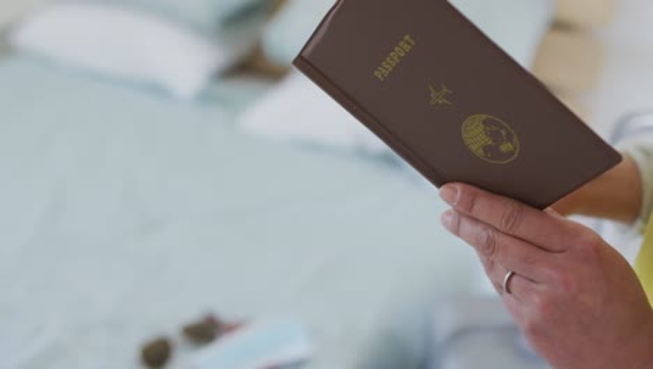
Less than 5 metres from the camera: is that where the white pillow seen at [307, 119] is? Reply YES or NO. YES
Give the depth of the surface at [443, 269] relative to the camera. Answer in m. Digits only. 2.36
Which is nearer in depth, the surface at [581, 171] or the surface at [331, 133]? surface at [581, 171]
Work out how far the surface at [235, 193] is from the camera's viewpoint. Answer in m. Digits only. 2.64
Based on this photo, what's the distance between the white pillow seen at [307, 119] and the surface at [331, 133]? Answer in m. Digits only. 0.08
